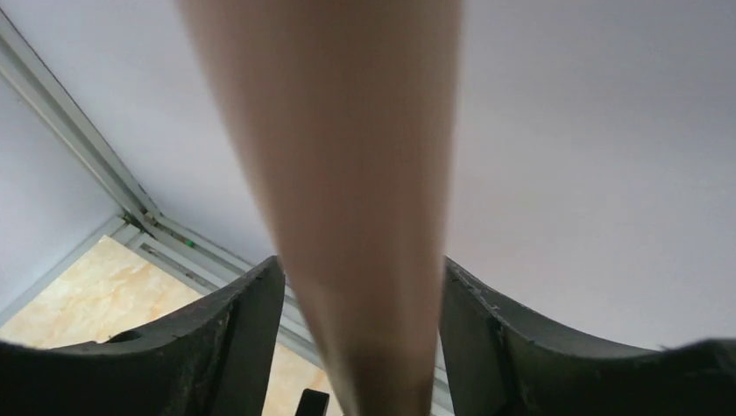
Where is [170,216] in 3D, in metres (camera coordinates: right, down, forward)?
(-0.276, 0.012, 0.527)

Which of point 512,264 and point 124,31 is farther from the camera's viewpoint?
point 124,31

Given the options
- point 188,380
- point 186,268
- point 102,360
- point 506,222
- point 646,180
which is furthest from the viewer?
point 186,268

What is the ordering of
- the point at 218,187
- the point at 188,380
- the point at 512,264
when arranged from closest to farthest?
the point at 188,380
the point at 512,264
the point at 218,187

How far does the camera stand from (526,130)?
0.159 meters

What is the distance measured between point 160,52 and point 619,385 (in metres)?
0.297

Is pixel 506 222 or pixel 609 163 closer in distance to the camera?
pixel 609 163

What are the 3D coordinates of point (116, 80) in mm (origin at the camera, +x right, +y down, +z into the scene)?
(-209, -106, 312)

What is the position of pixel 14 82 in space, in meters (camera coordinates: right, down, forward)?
(-0.334, -0.118, 0.356)

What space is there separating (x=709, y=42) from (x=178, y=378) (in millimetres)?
160

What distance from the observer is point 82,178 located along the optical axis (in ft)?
1.495

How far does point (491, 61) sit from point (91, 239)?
0.532 m

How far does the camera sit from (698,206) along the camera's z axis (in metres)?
0.146

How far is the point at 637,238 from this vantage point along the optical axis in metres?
0.171

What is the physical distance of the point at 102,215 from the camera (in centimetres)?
49.3

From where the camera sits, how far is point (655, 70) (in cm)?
12.1

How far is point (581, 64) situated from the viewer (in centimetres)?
13.1

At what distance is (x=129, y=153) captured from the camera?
0.425 metres

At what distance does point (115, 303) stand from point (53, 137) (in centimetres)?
19.6

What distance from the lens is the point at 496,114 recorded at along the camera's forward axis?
0.160 m

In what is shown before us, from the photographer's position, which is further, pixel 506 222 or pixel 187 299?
pixel 187 299

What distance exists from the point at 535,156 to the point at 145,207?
51.8cm

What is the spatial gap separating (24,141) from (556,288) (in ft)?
1.684
